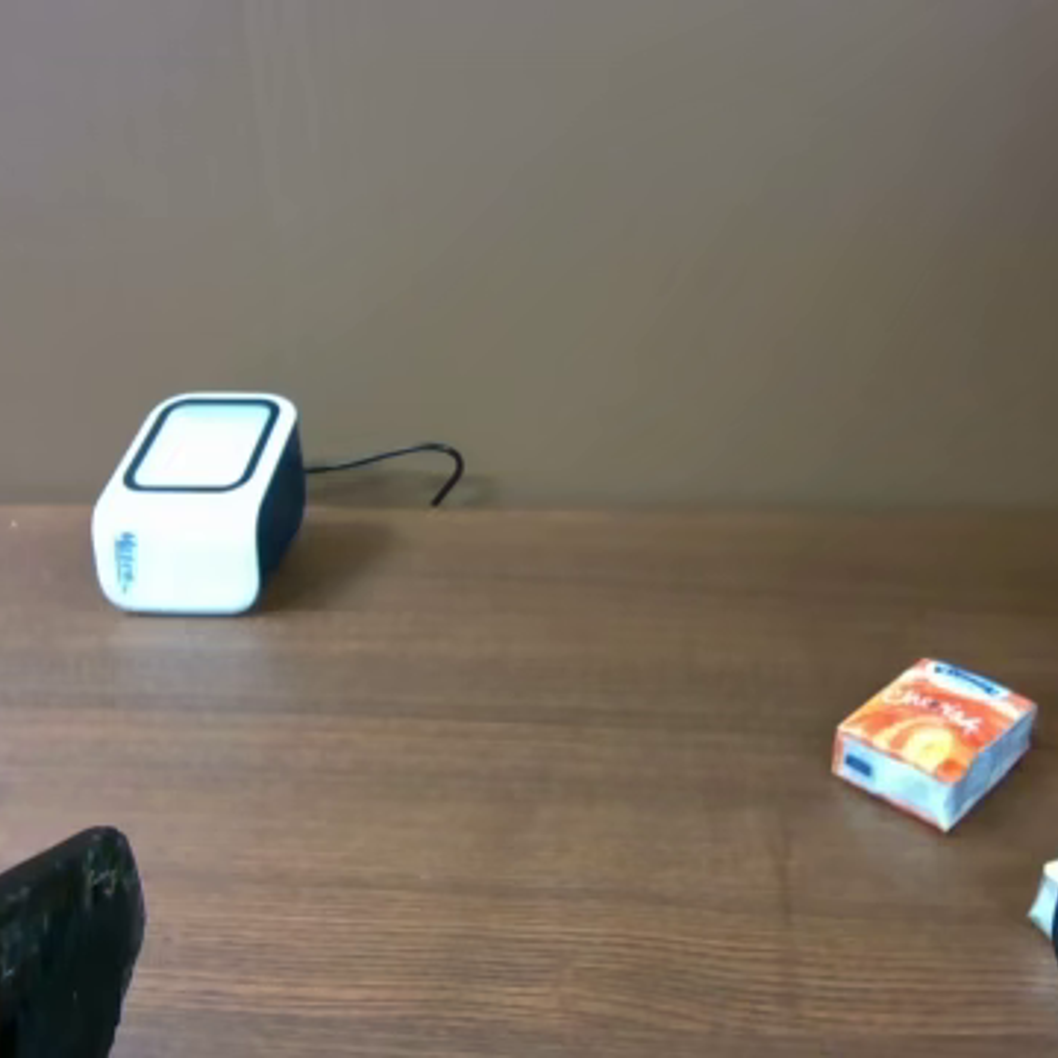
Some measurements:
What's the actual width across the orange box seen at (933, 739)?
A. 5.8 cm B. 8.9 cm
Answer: A
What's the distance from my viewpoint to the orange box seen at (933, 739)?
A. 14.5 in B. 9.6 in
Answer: A
